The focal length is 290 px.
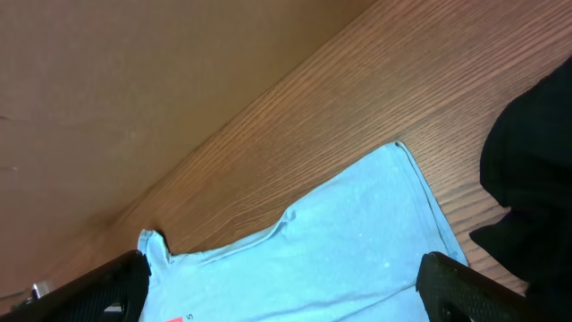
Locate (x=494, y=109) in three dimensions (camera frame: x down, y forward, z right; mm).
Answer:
(-52, 298, 219)

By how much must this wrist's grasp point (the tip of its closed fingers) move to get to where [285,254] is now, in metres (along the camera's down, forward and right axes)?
(0.099, 0.314, 0.003)

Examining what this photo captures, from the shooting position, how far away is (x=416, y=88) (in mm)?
342

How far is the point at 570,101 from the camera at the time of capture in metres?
0.246

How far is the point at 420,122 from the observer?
335mm

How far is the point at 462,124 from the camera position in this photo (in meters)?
0.312

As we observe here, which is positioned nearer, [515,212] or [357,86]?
[515,212]

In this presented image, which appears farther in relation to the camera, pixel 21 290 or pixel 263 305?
pixel 21 290

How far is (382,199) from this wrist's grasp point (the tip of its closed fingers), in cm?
27.9

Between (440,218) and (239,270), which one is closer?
(440,218)

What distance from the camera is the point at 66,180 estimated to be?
0.454 m

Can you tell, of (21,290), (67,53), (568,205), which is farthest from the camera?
(21,290)

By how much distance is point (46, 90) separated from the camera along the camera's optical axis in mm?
303

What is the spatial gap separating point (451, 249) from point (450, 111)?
0.489 ft

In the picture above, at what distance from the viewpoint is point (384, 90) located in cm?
36.3

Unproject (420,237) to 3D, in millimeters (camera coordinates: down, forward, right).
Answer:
(86, 321, 152)

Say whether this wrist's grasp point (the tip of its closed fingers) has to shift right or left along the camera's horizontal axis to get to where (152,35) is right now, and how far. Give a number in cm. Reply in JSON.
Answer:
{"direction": "left", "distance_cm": 13.6}

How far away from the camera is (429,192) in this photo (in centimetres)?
32.3

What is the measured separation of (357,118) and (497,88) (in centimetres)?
15.0

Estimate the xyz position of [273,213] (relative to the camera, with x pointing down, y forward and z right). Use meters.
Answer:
(0.079, 0.429, -0.015)

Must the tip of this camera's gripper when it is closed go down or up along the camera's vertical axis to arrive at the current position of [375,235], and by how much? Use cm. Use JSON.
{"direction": "down", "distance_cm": 5.6}

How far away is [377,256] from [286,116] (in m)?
0.230

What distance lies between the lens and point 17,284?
776 mm

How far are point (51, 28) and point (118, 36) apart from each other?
0.052m

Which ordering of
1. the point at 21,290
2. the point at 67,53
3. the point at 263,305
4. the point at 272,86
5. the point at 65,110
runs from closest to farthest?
the point at 67,53 < the point at 65,110 < the point at 263,305 < the point at 272,86 < the point at 21,290

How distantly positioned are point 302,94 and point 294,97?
0.046 ft

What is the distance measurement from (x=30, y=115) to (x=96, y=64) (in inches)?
4.10
